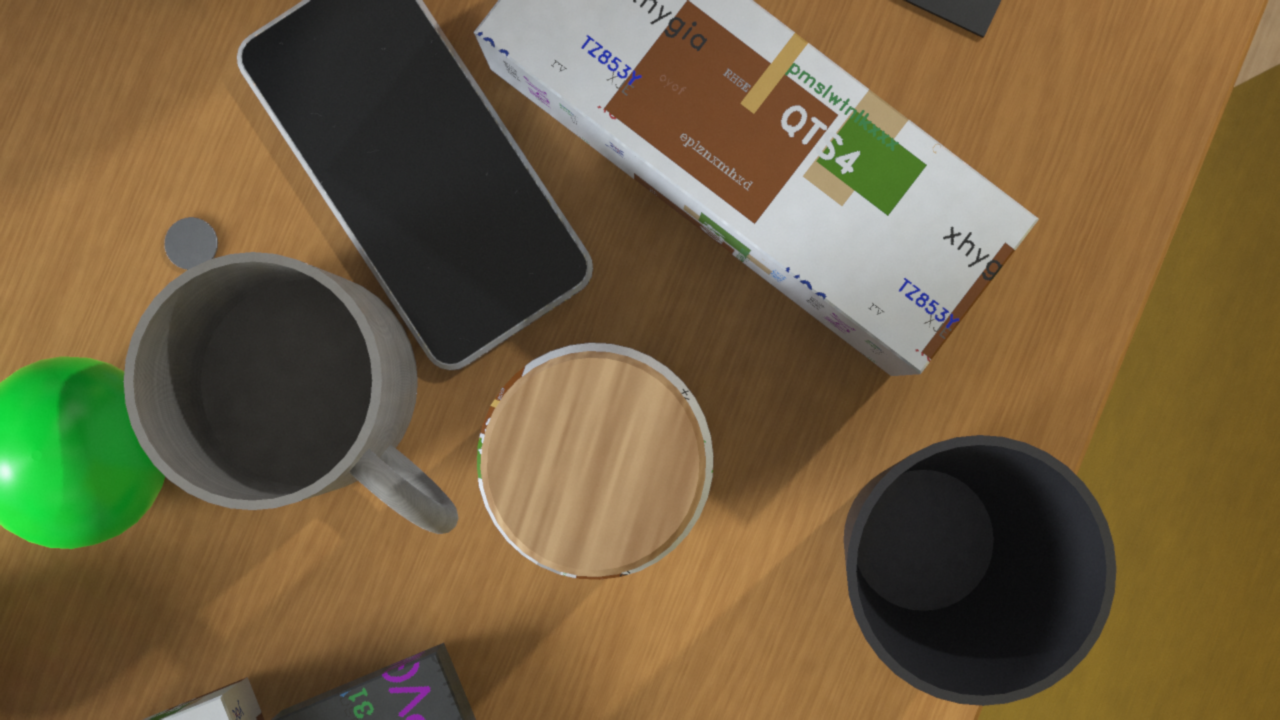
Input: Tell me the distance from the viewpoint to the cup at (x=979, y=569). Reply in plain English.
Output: Estimated at 62.8 centimetres.
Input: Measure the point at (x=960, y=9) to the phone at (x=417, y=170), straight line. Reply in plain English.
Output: It's about 20.7 centimetres.
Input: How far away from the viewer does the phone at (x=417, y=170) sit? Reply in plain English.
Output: About 62.6 centimetres.
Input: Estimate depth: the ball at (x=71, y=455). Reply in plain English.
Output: It's about 56.8 centimetres away.
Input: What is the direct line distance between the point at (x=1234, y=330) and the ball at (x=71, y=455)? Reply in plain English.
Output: Roughly 80.7 centimetres in a straight line.
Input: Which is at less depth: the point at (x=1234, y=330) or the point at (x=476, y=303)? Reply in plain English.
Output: The point at (x=476, y=303) is in front.
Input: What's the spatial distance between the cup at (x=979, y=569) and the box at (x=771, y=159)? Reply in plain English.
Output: The distance is about 17.4 centimetres.
